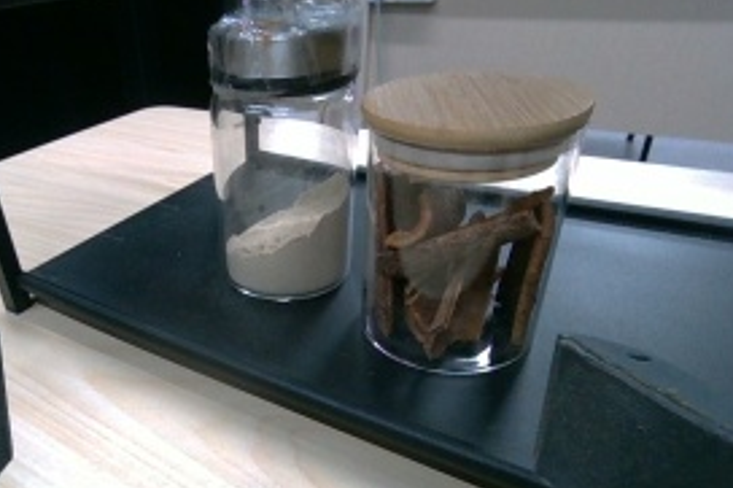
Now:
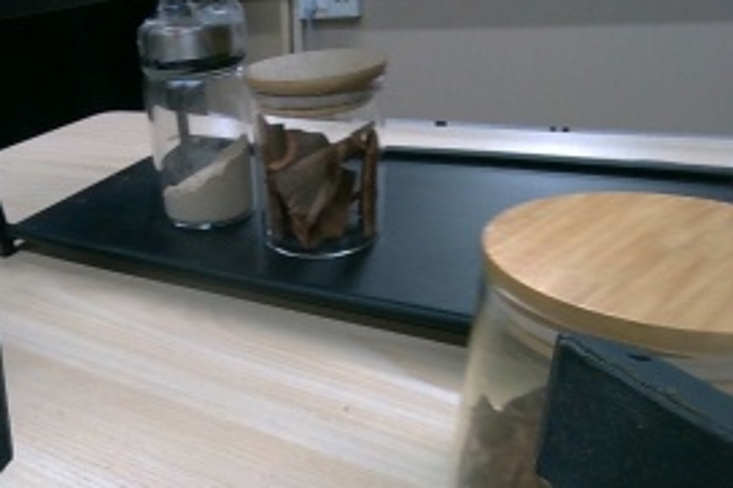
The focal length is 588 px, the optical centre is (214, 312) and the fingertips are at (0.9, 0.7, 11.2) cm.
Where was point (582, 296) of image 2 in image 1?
out of view
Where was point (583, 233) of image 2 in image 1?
out of view
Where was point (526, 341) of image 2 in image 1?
out of view
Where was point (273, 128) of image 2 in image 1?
[399, 187]
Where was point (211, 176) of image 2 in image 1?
[295, 235]
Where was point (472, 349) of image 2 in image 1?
out of view
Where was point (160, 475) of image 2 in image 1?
out of view
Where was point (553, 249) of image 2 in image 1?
out of view
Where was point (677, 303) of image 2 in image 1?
out of view
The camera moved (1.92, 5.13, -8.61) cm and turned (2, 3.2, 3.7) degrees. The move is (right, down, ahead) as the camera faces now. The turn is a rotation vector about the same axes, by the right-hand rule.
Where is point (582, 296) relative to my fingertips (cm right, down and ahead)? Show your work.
Same point in image 1: out of view, so can't triangulate
Depth ≈ 11.0 cm
Right of the camera = (x - centre x) × depth / focal length = (582 - 214) × 11.0 / 588 = 6.9 cm
Down from the camera = (y - centre y) × depth / focal length = (296 - 312) × 11.0 / 588 = -0.3 cm
Offset = (right, down, depth) - fingertips = (6.9, -0.3, 11.0) - (0.9, 0.7, 11.2) = (6.0, -1.0, -0.2) cm
Between the fingers? no
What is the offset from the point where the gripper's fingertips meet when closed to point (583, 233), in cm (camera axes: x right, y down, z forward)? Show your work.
Same point in image 1: out of view, so can't triangulate
Depth ≈ 13.2 cm
Right of the camera = (x - centre x) × depth / focal length = (583 - 214) × 13.2 / 588 = 8.3 cm
Down from the camera = (y - centre y) × depth / focal length = (233 - 312) × 13.2 / 588 = -1.8 cm
Offset = (right, down, depth) - fingertips = (8.3, -1.8, 13.2) - (0.9, 0.7, 11.2) = (7.4, -2.5, 2.0) cm
Between the fingers? no
